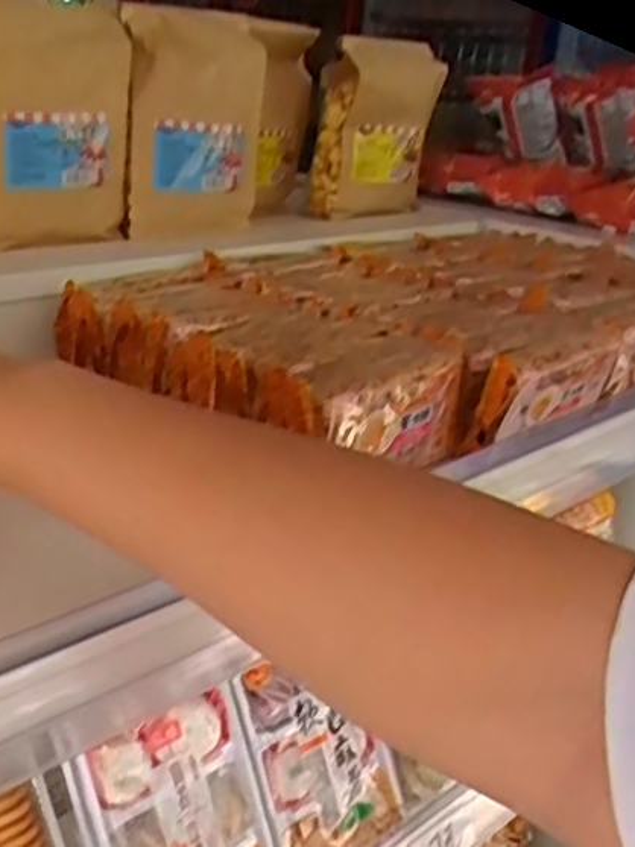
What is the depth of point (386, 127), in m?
0.868
